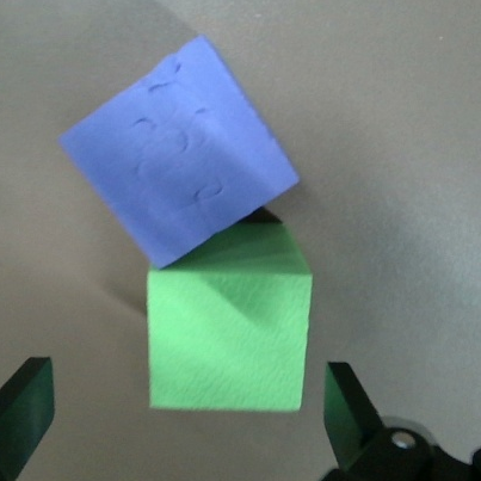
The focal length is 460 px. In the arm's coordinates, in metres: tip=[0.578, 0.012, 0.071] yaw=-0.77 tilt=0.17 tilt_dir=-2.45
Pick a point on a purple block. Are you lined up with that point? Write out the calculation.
Purple block: pixel (179, 153)
Spot straight below the gripper: (192, 358)
Gap right in the picture: about -0.001 m
Gap up in the picture: about 0.080 m
Picture right, in the arm's axes = (cos(yaw), sin(yaw)) = (cos(-0.77), sin(-0.77)) = (0.718, -0.696)
Picture up, in the arm's axes = (-sin(yaw), cos(yaw)) = (0.696, 0.718)
Move = gap right * picture right + gap up * picture up = -0.001 * (0.718, -0.696) + 0.080 * (0.696, 0.718) = (0.055, 0.058) m
Goal = tip + move = (0.578, 0.012) + (0.055, 0.058) = (0.633, 0.070) m
Distance to move = sqrt(0.055^2 + 0.058^2) = 0.080 m
Lined up (within 0.02 m)? 0.080 >= 0.02, so no
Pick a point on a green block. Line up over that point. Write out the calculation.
Green block: pixel (229, 332)
Spot straight below the gripper: (192, 358)
Gap right in the picture: about 0.014 m
Gap up in the picture: about 0.011 m
Picture right, in the arm's axes = (cos(yaw), sin(yaw)) = (cos(-0.77), sin(-0.77)) = (0.718, -0.696)
Picture up, in the arm's axes = (-sin(yaw), cos(yaw)) = (0.696, 0.718)
Move = gap right * picture right + gap up * picture up = 0.014 * (0.718, -0.696) + 0.011 * (0.696, 0.718) = (0.018, -0.002) m
Goal = tip + move = (0.578, 0.012) + (0.018, -0.002) = (0.596, 0.010) m
Distance to move = sqrt(0.018^2 + (-0.002)^2) = 0.018 m
Lined up to begin with (within 0.02 m)? 0.018 < 0.02, so yes
